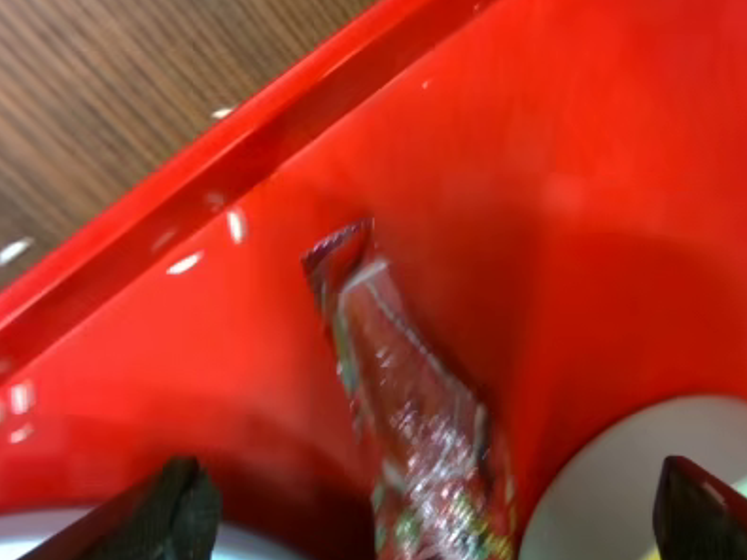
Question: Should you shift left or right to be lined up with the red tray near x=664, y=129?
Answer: Confirmed: right.

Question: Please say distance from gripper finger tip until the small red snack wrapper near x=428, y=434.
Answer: 0.045 m away.

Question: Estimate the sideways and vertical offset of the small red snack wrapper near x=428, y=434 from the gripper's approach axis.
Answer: It's 0.001 m left and 0.023 m down.

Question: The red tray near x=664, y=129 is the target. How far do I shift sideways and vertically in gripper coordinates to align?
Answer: Move 0.059 m right and 0.036 m up.

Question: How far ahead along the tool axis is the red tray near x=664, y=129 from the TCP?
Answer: 0.084 m more.

